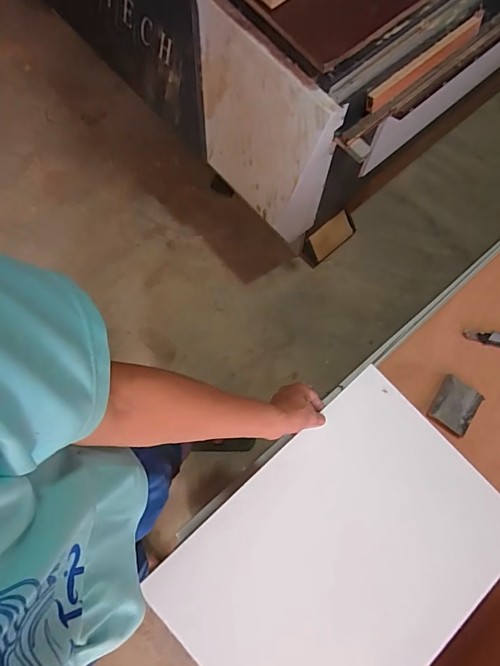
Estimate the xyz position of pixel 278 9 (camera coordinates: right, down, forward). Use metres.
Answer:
(0.059, -0.611, 0.816)

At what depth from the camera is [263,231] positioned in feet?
4.70

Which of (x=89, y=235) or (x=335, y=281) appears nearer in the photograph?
(x=335, y=281)

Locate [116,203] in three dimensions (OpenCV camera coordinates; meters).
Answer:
(-0.478, -0.466, 1.567)

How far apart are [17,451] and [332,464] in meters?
0.47

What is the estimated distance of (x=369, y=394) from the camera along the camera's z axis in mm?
640

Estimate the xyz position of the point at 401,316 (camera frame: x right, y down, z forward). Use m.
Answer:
(0.501, -0.052, 1.315)

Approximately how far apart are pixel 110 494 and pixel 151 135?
142.1 centimetres

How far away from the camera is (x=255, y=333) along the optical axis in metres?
1.40

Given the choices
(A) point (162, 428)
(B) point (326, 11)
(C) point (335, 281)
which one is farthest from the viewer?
(C) point (335, 281)

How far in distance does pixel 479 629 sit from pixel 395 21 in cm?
109.8

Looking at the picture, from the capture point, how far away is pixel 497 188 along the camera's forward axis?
1.42 metres

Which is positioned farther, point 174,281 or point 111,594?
point 174,281

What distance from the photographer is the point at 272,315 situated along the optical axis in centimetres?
140.1

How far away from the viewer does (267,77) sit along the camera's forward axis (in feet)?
2.92

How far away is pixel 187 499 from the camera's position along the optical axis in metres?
1.14

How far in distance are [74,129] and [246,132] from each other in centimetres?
107.1

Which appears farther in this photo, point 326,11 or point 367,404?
point 326,11

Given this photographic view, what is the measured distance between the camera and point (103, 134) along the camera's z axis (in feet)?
5.53

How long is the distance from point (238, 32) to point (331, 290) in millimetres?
749

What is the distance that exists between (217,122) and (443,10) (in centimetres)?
52.8

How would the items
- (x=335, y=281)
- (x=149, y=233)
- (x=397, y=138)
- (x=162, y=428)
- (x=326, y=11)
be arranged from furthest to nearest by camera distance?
1. (x=149, y=233)
2. (x=335, y=281)
3. (x=397, y=138)
4. (x=326, y=11)
5. (x=162, y=428)

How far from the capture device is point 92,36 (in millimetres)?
1330
